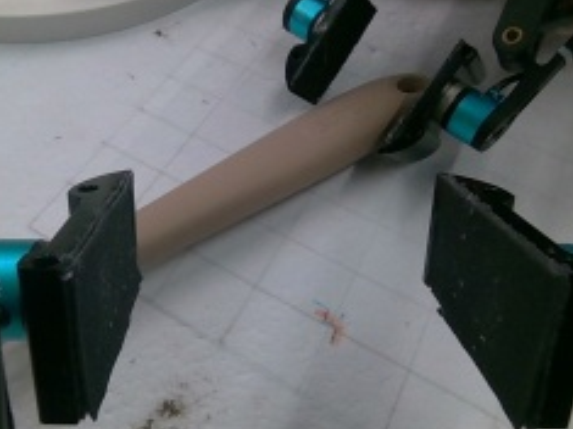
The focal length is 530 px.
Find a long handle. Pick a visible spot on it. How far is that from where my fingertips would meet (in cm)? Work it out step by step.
Where the fingertips would meet: at (277, 220), depth ≈ 11.4 cm
Long handle: at (327, 140), depth ≈ 16.9 cm
Forward = object depth - fingertip depth = 16.9 - 11.4 = 5.5 cm
Right of the fingertips ≈ 2.1 cm
Down from the fingertips ≈ -2.2 cm
Total distance = √(forward² + right² + down²) = √(5.5² + 2.1² + (-2.2)²) = 6.3 cm
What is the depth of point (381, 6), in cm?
23.4
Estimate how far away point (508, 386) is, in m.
0.078
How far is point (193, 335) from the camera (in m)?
0.148
